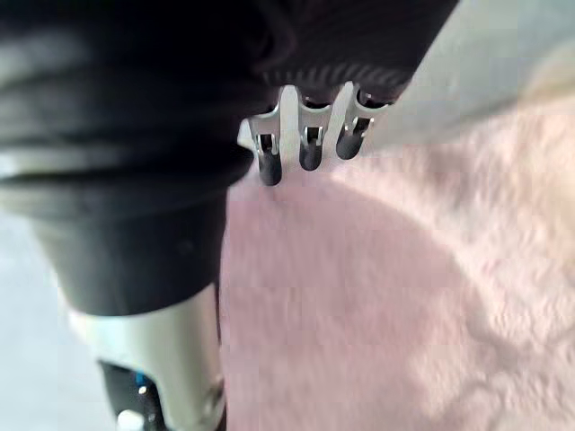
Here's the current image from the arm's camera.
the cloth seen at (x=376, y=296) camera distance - 19.4 cm
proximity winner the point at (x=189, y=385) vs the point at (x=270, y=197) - The point at (x=189, y=385)
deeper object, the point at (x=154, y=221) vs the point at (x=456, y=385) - The point at (x=456, y=385)
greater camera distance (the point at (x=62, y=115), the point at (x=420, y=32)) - The point at (x=420, y=32)
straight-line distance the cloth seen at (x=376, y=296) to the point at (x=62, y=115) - 19.7 cm
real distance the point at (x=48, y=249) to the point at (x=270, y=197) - 13.6 cm
